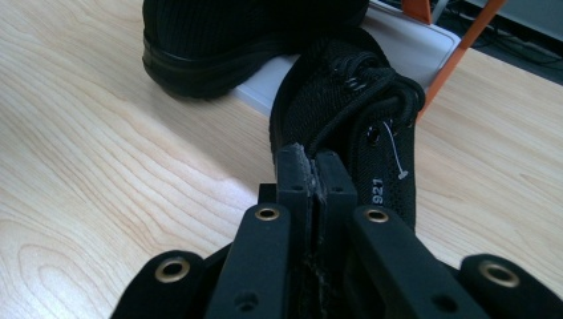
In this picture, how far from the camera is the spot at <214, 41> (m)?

About 0.231 m.

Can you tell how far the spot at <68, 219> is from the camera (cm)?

About 20.0 cm.

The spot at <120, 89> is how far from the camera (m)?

About 0.273 m.

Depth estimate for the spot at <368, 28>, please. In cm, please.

About 35.1 cm.

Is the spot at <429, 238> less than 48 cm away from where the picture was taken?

Yes.

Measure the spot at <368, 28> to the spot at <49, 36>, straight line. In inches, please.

About 14.2 in.

